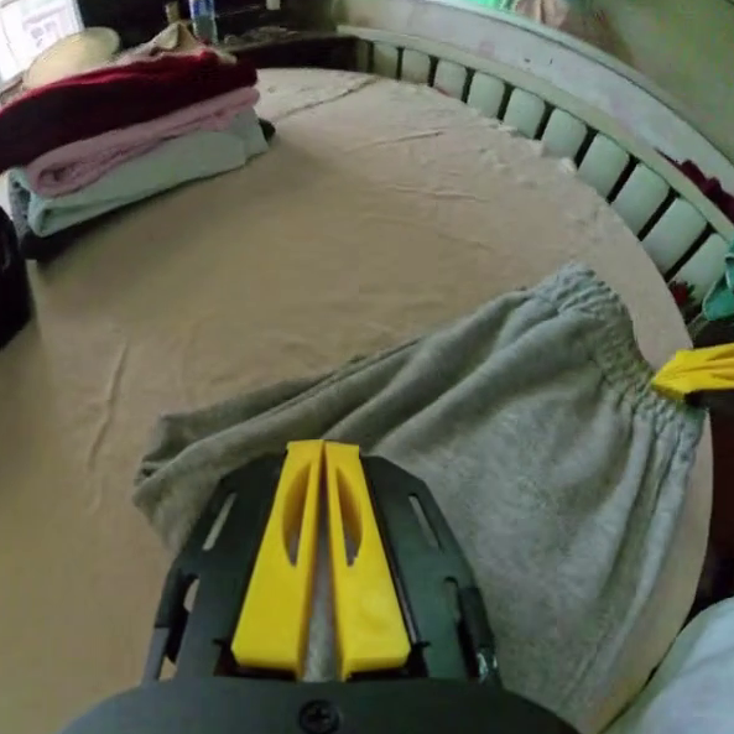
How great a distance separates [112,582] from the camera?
20.0 cm

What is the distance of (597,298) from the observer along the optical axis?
0.304m

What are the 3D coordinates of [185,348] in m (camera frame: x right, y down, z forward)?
(-0.183, -0.026, 0.327)

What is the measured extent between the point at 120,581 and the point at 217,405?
0.176 meters

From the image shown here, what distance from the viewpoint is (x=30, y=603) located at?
168 mm

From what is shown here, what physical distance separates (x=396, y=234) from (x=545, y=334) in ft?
0.813

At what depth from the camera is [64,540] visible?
0.209 m

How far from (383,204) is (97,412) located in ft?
1.473

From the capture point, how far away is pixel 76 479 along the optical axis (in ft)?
0.790

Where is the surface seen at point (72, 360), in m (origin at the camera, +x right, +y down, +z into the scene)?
(-0.325, -0.026, 0.304)

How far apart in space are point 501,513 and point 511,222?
47.1cm

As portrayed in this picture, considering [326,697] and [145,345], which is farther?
[145,345]

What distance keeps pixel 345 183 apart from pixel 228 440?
0.441 m

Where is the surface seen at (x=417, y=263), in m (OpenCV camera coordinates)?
(0.063, -0.130, 0.431)

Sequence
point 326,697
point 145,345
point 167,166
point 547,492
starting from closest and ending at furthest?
point 326,697, point 547,492, point 145,345, point 167,166

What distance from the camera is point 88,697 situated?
13.6 centimetres

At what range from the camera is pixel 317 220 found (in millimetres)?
450

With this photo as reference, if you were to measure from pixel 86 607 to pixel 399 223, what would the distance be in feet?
1.846

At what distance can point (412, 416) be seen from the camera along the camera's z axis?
0.267m

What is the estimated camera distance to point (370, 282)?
401mm

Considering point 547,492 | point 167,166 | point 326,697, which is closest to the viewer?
point 326,697

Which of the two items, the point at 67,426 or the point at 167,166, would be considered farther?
the point at 167,166

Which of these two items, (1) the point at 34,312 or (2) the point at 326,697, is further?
(1) the point at 34,312
